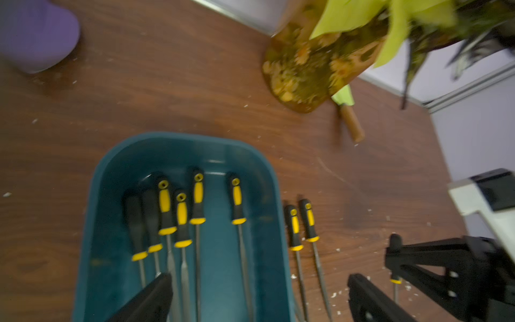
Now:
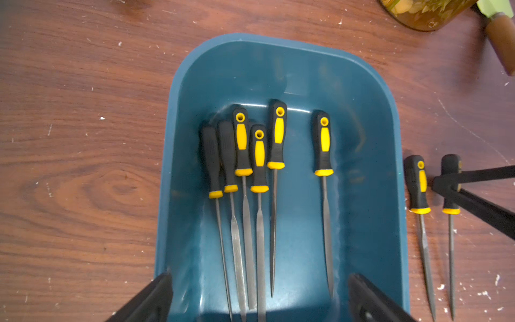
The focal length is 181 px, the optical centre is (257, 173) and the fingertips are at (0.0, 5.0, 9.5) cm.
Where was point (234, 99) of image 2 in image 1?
[158, 168]
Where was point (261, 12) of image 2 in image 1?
[182, 96]
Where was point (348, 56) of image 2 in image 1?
[241, 145]
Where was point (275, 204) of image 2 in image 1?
[198, 254]
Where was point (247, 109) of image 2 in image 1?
[170, 175]
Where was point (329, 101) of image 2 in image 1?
[238, 166]
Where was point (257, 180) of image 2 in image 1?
[180, 236]
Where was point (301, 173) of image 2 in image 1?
[221, 223]
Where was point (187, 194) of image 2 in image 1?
[109, 261]
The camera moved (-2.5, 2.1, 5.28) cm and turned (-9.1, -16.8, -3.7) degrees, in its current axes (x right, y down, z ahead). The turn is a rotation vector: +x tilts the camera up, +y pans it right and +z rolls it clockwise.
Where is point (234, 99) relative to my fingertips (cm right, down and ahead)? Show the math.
Same point in image 1: (158, 168)
Lens distortion: small, but non-square pixels can throw off triangulation
Depth by eye ≈ 17.7 cm
Right of the camera ≈ -2.2 cm
Down from the camera ≈ -6.8 cm
Offset = (right, down, depth) - fingertips = (-2.2, -6.8, 17.7) - (0.0, 5.0, 9.5) = (-2.2, -11.8, 8.2) cm
Between the fingers? no
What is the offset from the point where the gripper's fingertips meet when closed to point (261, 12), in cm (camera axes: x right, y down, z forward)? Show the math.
Same point in image 1: (182, 96)
Lens distortion: small, but non-square pixels can throw off triangulation
Depth by eye ≈ 20.5 cm
Right of the camera ≈ 0.4 cm
Down from the camera ≈ -17.2 cm
Offset = (right, down, depth) - fingertips = (0.4, -17.2, 20.5) - (0.0, 5.0, 9.5) = (0.4, -22.2, 11.0) cm
Between the fingers? no
